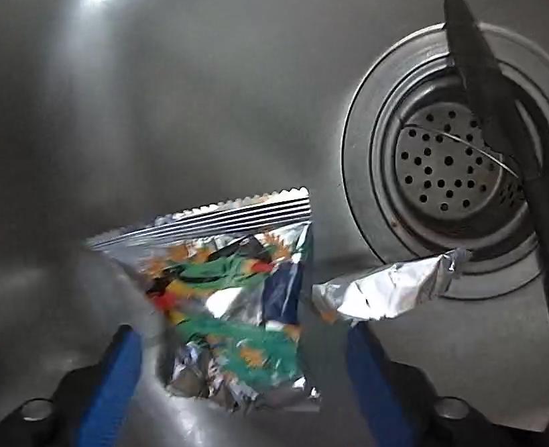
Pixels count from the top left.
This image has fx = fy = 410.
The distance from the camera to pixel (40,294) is 12.7 cm.
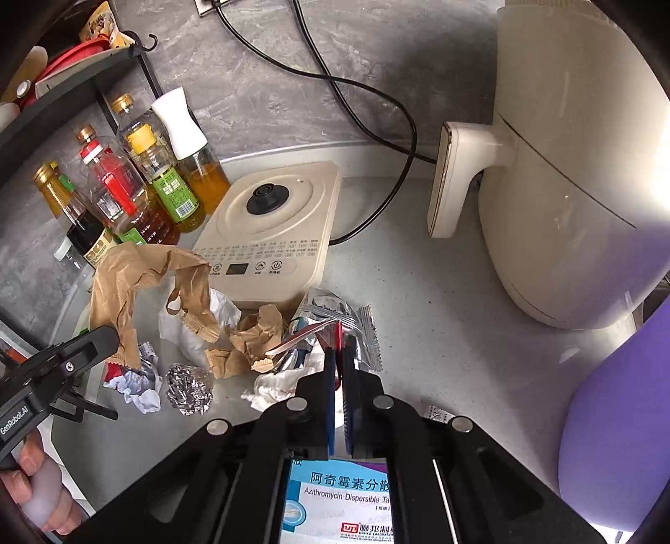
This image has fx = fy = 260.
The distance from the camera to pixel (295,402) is 7.7 cm.
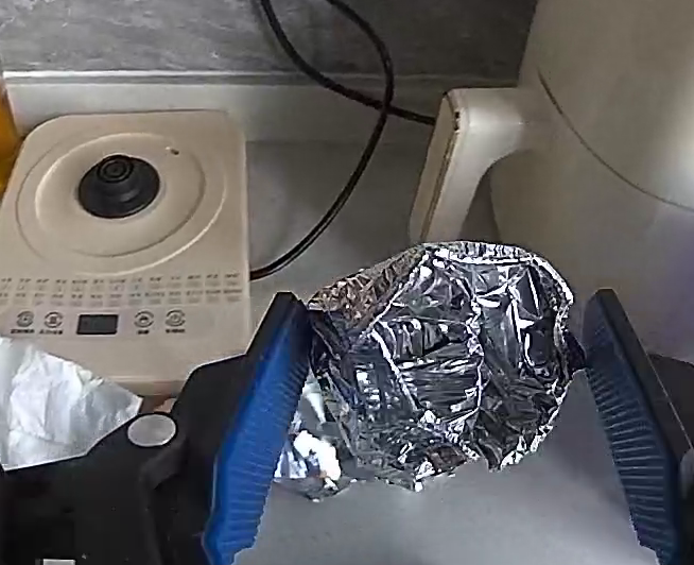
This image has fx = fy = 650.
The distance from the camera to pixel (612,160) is 27.4 cm.
